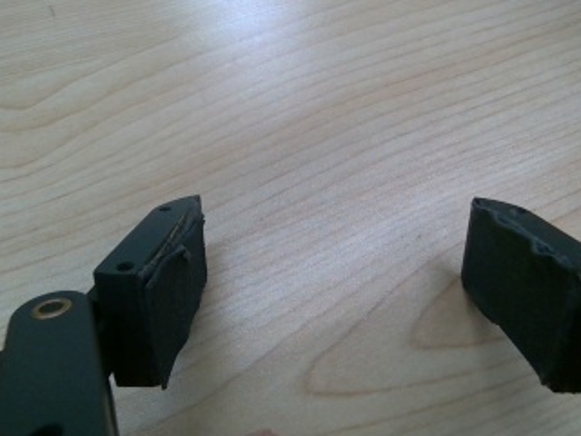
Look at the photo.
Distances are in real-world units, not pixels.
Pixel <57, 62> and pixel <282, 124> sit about 3 in from each other.
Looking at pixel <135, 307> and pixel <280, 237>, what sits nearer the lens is pixel <135, 307>.
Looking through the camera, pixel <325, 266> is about 4 in away.
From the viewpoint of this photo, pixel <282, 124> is 5 in away.
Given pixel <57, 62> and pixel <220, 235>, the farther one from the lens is pixel <57, 62>.
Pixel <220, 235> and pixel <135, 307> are 2 in apart.
